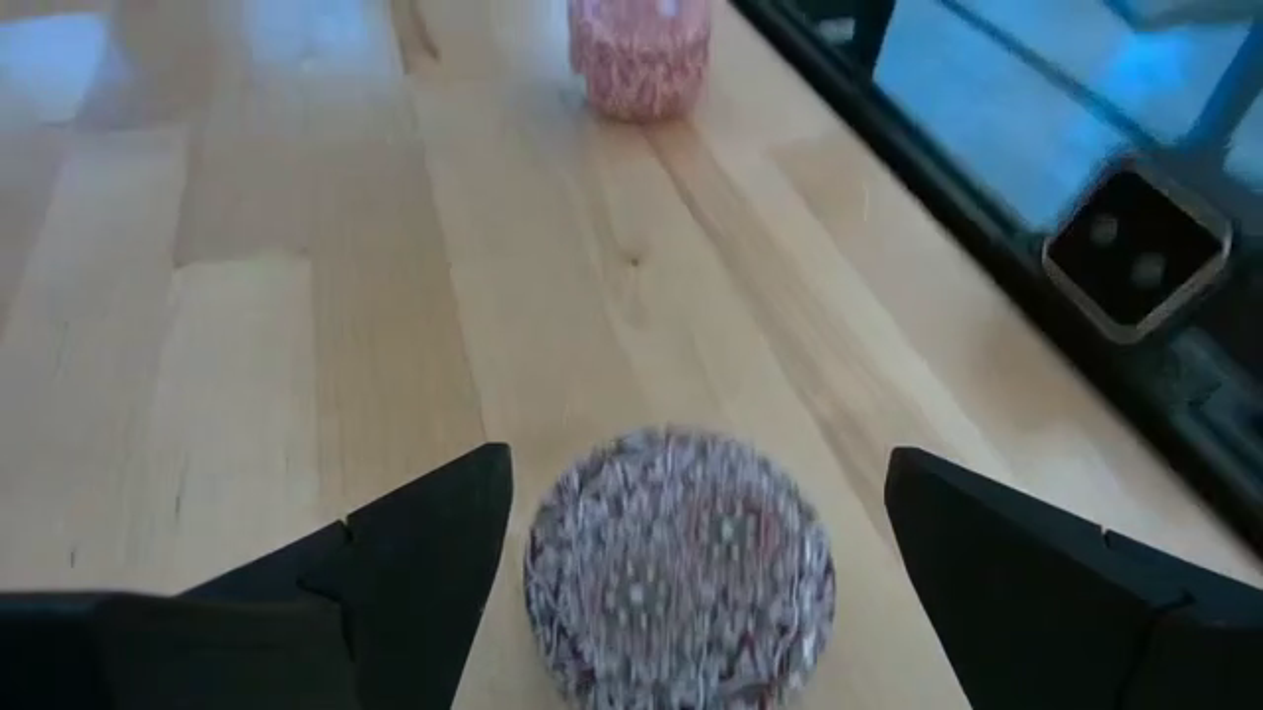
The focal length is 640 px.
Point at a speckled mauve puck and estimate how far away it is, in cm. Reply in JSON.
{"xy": [681, 565], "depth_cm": 12.7}
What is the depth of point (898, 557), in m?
0.171
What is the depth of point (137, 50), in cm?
32.5
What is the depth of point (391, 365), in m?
0.205
